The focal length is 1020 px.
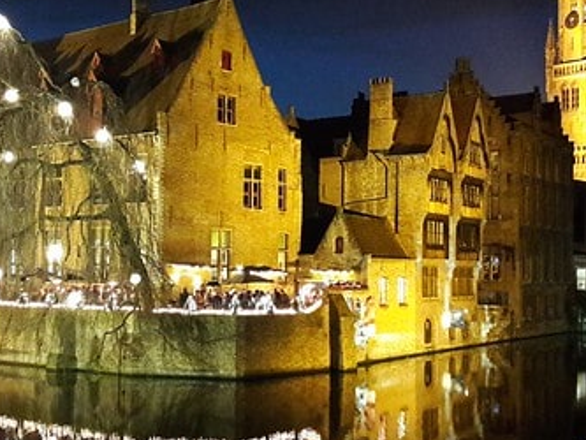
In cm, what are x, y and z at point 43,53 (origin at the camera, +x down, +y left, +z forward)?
(-890, 1334, 5370)

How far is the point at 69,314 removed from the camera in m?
38.5

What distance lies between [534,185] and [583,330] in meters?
11.0

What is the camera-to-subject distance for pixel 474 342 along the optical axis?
54.8 meters

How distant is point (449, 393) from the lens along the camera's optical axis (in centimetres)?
3638

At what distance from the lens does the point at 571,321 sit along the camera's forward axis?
223ft

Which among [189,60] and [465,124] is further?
[465,124]

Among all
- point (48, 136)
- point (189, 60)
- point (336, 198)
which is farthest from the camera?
point (336, 198)

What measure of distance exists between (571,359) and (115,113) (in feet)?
86.4

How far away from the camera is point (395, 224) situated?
161 feet

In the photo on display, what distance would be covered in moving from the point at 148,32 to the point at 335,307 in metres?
17.3

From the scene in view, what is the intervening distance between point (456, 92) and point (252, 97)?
13.2m

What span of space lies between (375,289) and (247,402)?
47.2 feet

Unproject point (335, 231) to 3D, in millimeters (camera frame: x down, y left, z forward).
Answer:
(514, -1880, 46296)

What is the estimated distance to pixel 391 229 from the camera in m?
48.9

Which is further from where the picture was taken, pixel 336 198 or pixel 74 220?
pixel 336 198

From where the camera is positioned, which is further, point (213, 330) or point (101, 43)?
point (101, 43)

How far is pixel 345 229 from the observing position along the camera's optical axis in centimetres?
4587

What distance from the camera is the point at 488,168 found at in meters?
56.3

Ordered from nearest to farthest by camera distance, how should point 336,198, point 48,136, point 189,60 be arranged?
1. point 48,136
2. point 189,60
3. point 336,198

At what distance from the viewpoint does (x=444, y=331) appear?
51391 millimetres

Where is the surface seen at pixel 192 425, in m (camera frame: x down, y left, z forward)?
(5.67, 2.77, 28.07)

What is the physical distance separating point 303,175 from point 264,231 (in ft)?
25.9
